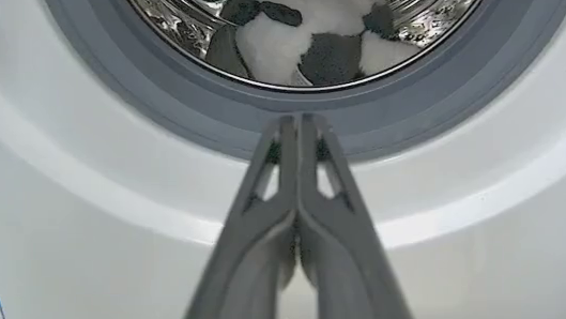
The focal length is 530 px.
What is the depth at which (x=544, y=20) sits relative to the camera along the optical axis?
32.1 centimetres

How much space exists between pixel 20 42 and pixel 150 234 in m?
0.17

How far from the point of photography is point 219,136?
39.0 cm

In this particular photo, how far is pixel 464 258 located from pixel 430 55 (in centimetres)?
17.1

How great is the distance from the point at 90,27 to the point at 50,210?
0.16 meters

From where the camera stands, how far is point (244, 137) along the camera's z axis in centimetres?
39.1

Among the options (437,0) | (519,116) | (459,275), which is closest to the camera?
(519,116)

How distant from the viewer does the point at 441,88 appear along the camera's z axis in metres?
0.38

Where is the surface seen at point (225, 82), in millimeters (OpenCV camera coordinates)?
(-53, -66, 448)

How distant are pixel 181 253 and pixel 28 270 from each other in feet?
0.44

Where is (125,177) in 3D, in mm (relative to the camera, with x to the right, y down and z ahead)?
(-125, 13, 415)

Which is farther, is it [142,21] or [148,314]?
[148,314]

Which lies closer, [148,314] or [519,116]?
[519,116]

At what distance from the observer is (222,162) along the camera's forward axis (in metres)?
0.41

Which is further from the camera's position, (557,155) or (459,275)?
(459,275)

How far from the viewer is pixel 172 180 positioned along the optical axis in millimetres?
418

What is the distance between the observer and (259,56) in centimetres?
60.7

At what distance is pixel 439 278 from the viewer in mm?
457

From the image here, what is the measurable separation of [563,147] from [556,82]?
53 mm

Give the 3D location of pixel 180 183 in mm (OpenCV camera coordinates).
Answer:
(-83, 19, 419)

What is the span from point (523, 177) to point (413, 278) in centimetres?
12.9

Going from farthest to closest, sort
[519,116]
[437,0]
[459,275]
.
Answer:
[437,0], [459,275], [519,116]

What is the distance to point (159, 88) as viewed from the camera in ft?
1.21
